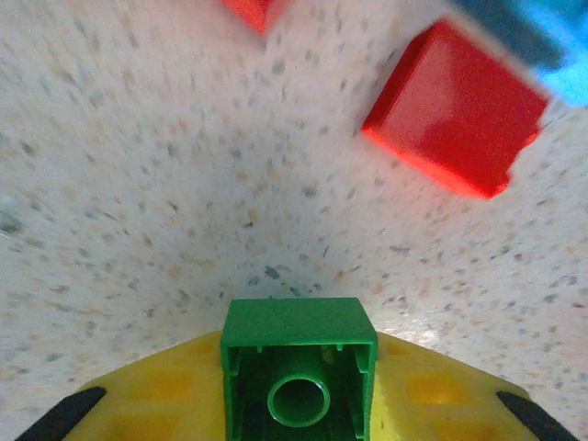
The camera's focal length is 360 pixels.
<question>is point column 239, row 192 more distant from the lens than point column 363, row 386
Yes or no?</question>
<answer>yes</answer>
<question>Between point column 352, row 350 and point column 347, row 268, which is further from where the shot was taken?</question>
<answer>point column 347, row 268</answer>
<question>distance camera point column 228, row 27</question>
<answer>approx. 9.4 centimeters</answer>
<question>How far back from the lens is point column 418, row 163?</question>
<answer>approx. 10.0 centimeters</answer>
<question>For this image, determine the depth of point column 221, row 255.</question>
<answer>approx. 10.4 centimeters</answer>
